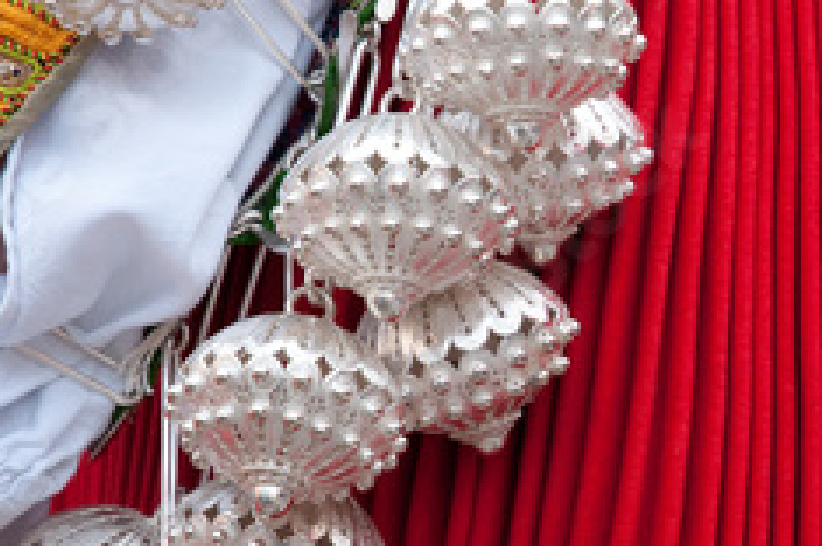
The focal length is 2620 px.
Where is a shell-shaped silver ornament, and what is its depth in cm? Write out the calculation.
Pixel: (519, 36)
Opposite edges: (397, 50), (634, 26)
Size in pixels = √((634 - 397)² + (50 - 26)²) = 238 px
Physical size ≈ 4.7 cm
Distance from the camera = focal length · physical size / size in pixels = 2620 · 4.7 / 238 = 51.7 cm
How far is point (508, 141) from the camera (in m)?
0.531
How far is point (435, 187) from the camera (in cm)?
51.4
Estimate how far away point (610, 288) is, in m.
0.536
